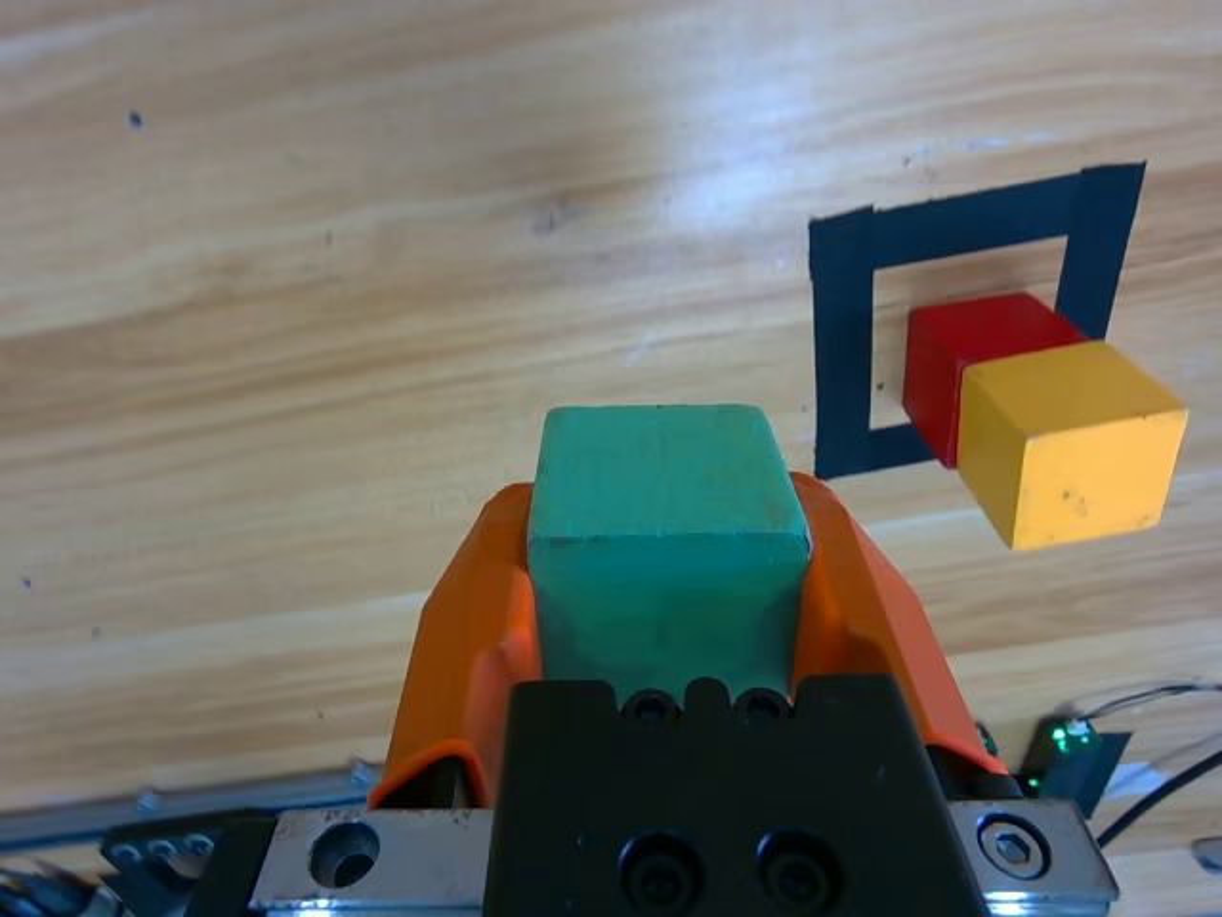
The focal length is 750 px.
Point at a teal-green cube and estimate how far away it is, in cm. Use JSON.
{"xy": [669, 543], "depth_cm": 10.6}
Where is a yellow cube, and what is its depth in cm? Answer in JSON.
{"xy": [1072, 434], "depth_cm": 18.8}
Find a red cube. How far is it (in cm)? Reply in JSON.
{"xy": [951, 335], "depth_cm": 23.4}
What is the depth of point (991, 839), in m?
0.070
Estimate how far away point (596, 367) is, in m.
0.261
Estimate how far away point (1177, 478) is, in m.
0.298
